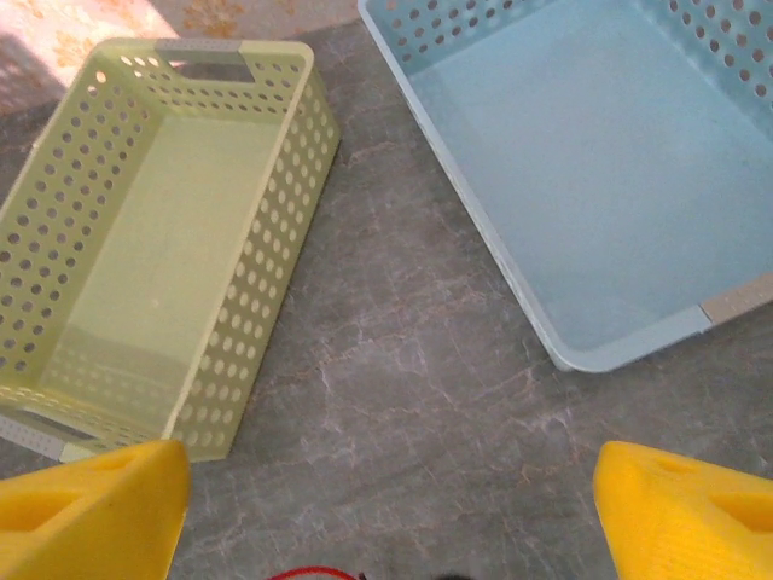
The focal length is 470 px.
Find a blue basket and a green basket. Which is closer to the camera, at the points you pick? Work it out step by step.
Blue basket: pixel (597, 129), depth ≈ 33.5 cm
Green basket: pixel (162, 202), depth ≈ 41.3 cm
Depths: 33.5 < 41.3
Closer to the camera: blue basket
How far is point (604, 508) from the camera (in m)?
0.091
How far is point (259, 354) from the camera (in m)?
0.332
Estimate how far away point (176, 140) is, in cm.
43.1
